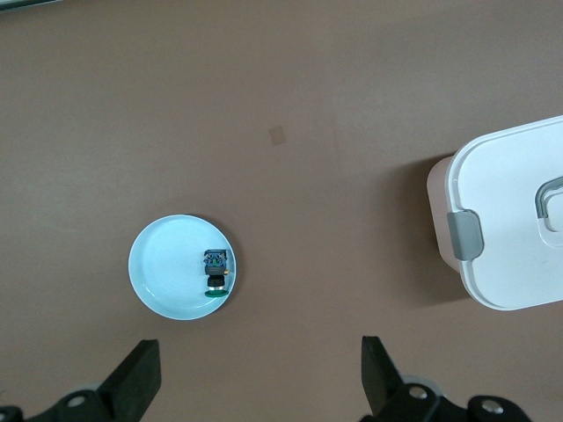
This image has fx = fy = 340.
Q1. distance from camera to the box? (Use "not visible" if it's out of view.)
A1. 42.9 centimetres

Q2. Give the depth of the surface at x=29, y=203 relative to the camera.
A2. 58.9 centimetres

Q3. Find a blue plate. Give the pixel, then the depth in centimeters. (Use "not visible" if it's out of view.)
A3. x=157, y=272, 59.7 centimetres

